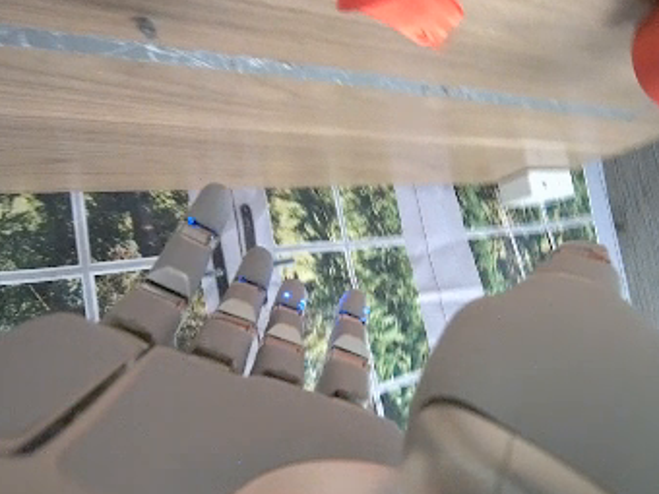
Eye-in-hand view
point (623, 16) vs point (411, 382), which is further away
point (411, 382)
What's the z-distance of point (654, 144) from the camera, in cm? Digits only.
172.8
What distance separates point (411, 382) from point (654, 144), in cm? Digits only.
171.8
